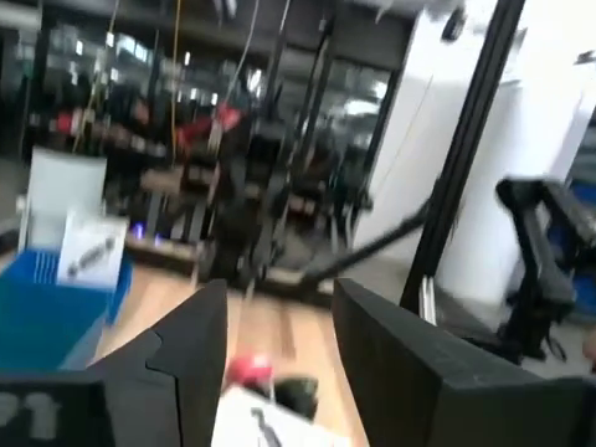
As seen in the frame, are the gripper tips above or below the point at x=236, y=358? above
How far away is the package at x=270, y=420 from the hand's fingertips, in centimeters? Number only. 27.5
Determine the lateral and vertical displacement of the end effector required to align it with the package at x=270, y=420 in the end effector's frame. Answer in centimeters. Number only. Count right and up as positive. [0.9, -21.7]
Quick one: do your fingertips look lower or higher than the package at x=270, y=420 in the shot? higher
